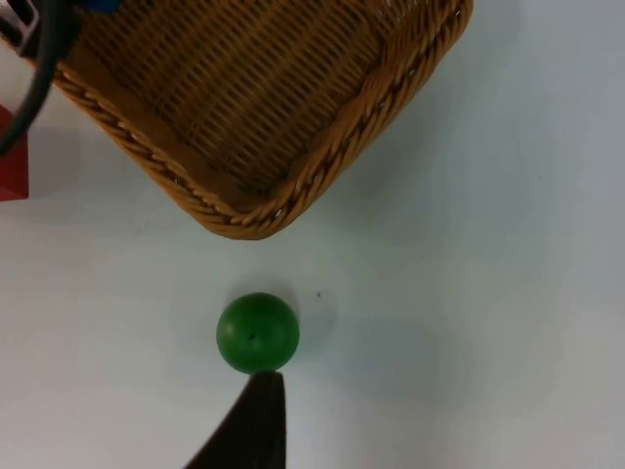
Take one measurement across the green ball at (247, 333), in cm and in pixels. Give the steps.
Actual size ~ 4.3 cm
Opposite edges: (216, 338), (299, 327)
Size in the image = sqrt((299 - 216)**2 + (338 - 327)**2) = 84 px
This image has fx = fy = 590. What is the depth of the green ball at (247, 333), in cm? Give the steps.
Depth = focal length * actual size / size in the image = 590 * 4.3 / 84 = 30.2 cm
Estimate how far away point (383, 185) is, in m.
0.348
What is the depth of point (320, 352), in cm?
33.7
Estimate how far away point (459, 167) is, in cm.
34.8
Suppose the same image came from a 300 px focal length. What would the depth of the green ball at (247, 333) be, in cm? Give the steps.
Depth = focal length * actual size / size in the image = 300 * 4.3 / 84 = 15.4 cm
